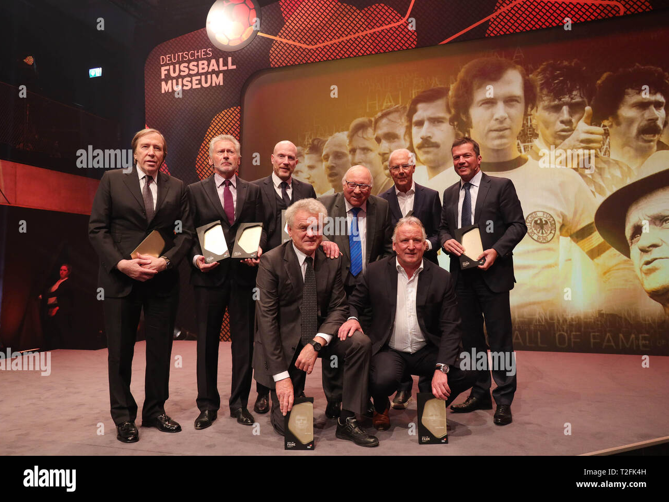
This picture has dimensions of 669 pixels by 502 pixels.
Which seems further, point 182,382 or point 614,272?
point 614,272

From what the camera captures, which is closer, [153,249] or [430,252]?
[153,249]

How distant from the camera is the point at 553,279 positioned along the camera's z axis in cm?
526

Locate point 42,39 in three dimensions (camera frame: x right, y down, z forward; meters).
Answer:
(-3.33, -2.41, 5.54)

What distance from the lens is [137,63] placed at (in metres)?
6.44

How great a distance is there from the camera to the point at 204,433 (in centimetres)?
285

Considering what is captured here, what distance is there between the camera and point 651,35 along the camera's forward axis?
490 centimetres

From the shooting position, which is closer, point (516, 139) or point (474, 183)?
point (474, 183)

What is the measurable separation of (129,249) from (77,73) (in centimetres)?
425

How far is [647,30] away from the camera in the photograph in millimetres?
4912

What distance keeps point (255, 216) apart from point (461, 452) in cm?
191

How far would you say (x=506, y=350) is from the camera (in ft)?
10.2

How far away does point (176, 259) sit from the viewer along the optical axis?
295 cm

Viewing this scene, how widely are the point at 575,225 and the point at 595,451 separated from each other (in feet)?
10.7

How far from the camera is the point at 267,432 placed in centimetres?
288

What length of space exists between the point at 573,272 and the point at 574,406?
2.25m

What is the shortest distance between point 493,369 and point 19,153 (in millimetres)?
5257

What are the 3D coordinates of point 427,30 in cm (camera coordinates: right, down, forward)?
(105, -249, 548)

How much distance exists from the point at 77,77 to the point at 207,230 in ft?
13.8

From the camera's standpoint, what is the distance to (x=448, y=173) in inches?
220
